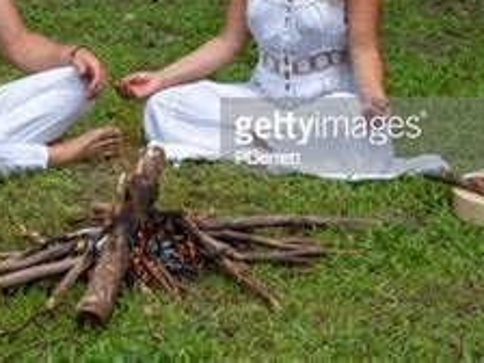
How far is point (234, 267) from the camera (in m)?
4.57
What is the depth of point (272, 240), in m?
4.77
